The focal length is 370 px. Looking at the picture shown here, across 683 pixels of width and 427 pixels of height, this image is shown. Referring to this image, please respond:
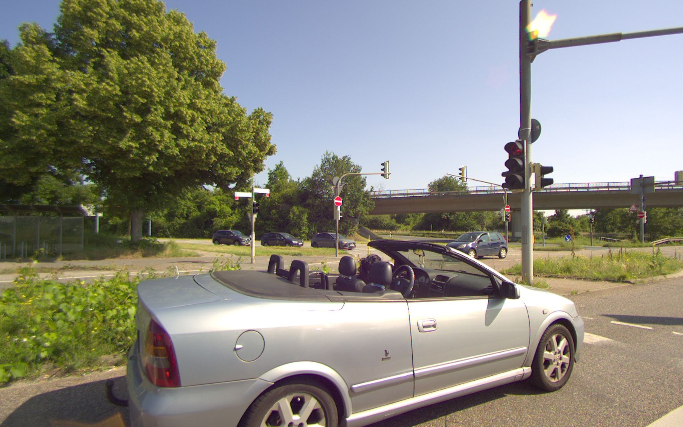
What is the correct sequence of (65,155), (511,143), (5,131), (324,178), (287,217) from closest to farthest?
(511,143)
(65,155)
(5,131)
(287,217)
(324,178)

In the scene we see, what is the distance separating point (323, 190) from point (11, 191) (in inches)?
1191

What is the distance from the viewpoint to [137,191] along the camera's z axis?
69.1 ft

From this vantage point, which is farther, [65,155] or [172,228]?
[172,228]

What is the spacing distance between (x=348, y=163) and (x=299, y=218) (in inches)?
402

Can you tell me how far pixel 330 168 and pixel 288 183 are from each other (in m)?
6.67

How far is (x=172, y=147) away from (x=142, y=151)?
1233mm

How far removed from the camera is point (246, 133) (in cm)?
2064

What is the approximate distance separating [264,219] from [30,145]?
106 ft

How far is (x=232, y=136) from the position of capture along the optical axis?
19688 mm

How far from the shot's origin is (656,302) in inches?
271

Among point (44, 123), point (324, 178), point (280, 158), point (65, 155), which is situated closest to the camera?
point (44, 123)

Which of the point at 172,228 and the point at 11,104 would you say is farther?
the point at 172,228

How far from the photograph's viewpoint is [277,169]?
54951 millimetres

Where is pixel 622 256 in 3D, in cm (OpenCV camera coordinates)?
(928, 138, 1188)

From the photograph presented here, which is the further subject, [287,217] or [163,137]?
[287,217]

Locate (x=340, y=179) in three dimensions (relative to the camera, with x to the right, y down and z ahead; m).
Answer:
(-0.06, -4.36, 49.12)

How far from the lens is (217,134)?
59.7 feet

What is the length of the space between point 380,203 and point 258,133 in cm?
3913

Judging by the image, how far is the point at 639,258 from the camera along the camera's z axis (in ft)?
39.5

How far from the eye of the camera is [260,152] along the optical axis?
21292 millimetres

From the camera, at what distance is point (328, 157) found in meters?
49.8

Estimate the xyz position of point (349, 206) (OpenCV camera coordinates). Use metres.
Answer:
(1.01, -0.87, 48.33)
